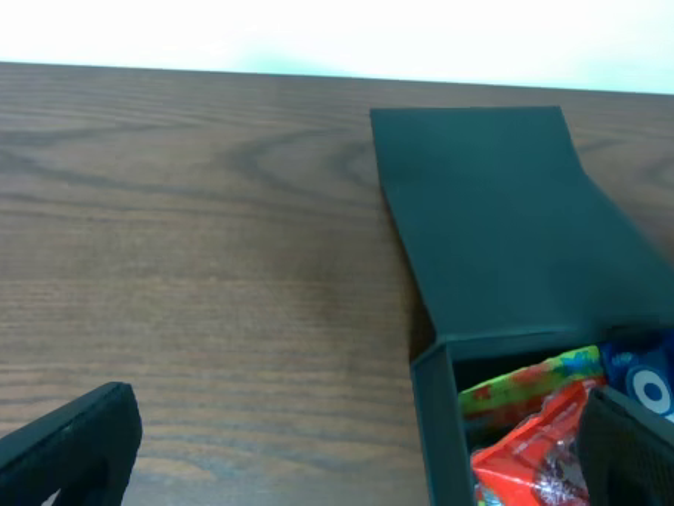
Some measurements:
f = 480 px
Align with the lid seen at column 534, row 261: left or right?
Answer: right
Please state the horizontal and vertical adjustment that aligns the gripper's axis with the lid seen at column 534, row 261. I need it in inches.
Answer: 5.2 inches to the right, 3.9 inches down
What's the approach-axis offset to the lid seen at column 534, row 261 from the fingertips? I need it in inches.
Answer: approx. 9.6 inches
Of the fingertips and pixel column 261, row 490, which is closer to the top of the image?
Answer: the fingertips
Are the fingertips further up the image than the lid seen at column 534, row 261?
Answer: no
